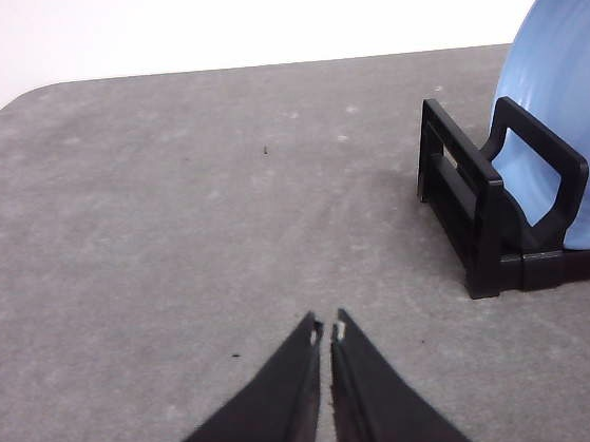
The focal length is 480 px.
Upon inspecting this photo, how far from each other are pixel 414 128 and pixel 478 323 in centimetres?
26.1

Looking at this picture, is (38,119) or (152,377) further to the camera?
(38,119)

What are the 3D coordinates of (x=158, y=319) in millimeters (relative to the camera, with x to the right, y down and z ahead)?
(-80, 58, 291)

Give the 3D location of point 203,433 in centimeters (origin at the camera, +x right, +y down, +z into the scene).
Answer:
(-1.4, 3.2, 7.4)

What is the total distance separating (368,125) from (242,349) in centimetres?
30.1

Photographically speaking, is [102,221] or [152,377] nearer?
[152,377]

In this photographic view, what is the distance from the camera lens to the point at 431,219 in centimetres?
34.4

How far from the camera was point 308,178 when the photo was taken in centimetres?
41.1

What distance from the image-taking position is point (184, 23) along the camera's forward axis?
65.8 cm

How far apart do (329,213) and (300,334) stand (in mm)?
260

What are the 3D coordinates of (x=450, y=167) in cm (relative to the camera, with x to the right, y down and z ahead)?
(10.6, -3.7, 32.2)

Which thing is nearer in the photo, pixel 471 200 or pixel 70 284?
pixel 471 200

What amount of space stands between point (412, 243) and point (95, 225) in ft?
0.793

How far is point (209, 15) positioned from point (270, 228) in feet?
1.378

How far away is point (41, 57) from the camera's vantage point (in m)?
0.683

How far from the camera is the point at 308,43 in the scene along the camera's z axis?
0.670 m

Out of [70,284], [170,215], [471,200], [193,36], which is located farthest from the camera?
[193,36]

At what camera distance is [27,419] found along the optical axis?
245mm

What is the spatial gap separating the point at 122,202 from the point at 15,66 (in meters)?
0.421

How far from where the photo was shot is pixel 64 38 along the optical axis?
669 millimetres

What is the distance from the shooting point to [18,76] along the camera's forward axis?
2.286ft

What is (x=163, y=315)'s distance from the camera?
294mm

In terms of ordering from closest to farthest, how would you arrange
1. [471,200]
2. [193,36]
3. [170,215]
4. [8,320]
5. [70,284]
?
1. [471,200]
2. [8,320]
3. [70,284]
4. [170,215]
5. [193,36]
